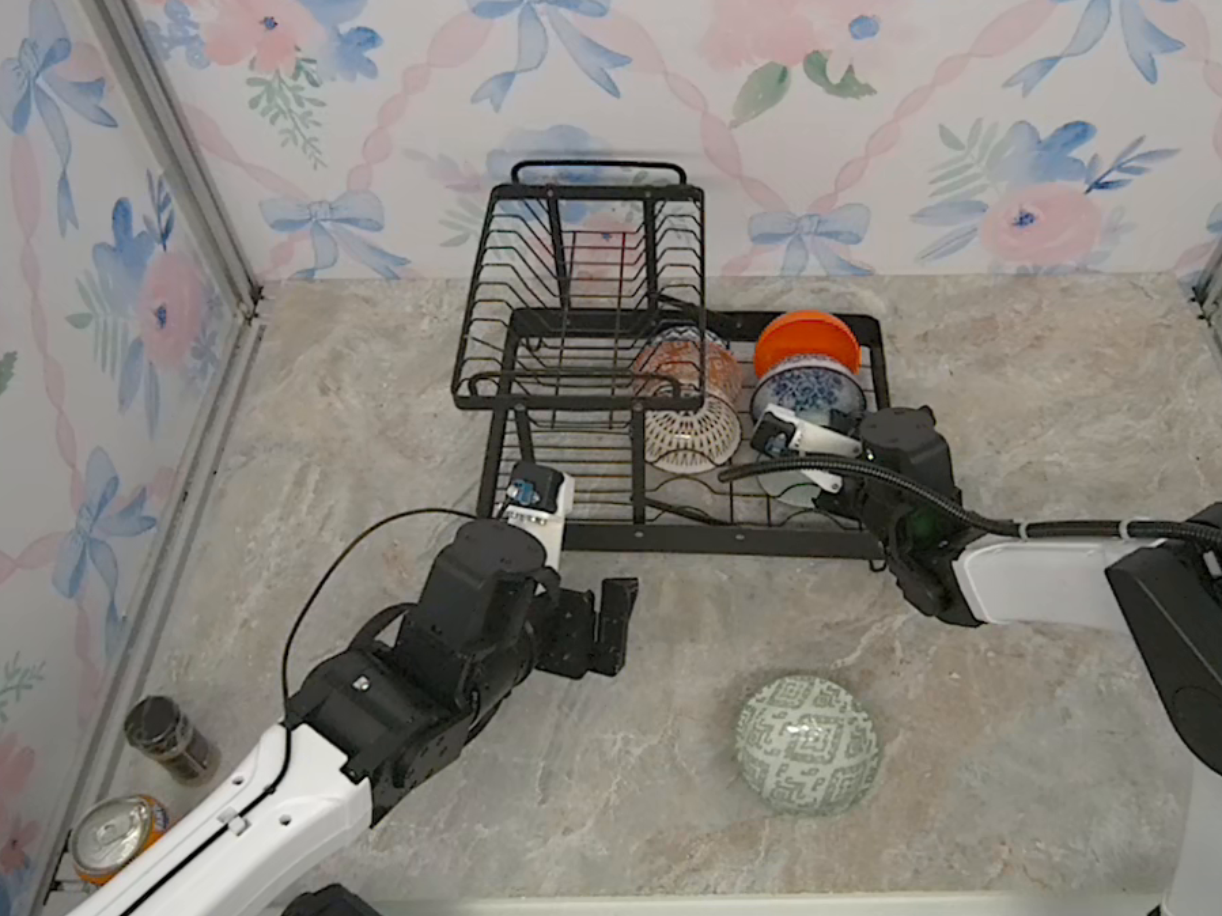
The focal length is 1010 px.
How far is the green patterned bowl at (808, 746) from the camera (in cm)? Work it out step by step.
Endpoints: (759, 697), (857, 795)
Real span ≈ 11.1 cm
Span in pixels = √((857 - 759)² + (795 - 697)²) = 139 px
Distance from the camera = focal length × real span / span in pixels = 1010 × 11.1 / 139 = 80.7 cm
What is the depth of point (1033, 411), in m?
1.124
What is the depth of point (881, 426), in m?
0.796
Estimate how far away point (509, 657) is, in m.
0.648
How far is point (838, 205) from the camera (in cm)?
117.9
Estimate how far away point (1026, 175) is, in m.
1.145
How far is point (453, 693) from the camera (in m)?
0.588
